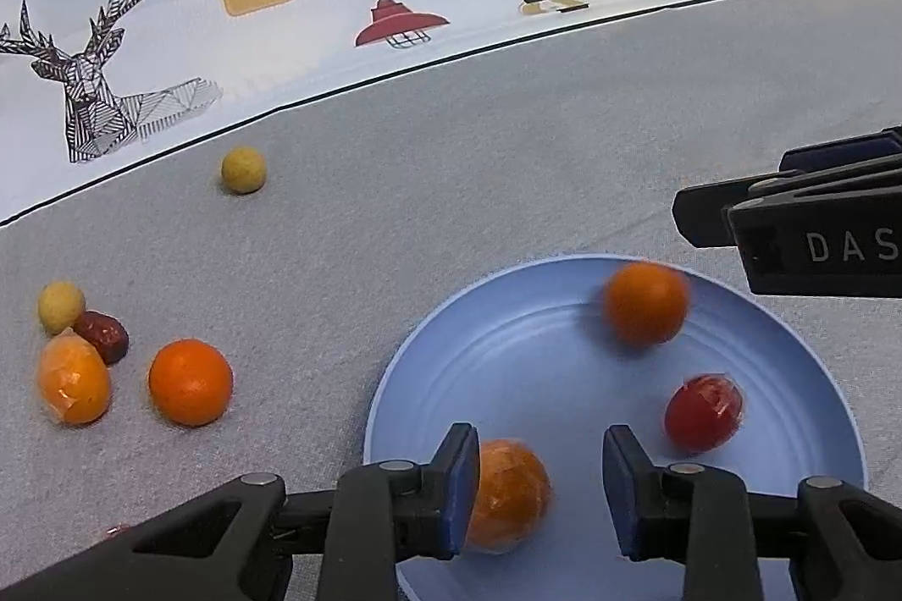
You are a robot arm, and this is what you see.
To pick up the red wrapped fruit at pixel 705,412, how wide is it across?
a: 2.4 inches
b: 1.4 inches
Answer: b
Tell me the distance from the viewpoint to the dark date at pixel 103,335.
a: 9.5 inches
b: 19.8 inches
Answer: a
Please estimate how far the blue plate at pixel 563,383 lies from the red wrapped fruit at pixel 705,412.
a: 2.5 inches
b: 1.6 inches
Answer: a
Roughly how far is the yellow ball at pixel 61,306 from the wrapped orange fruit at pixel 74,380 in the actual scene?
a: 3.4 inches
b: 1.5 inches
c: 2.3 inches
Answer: c
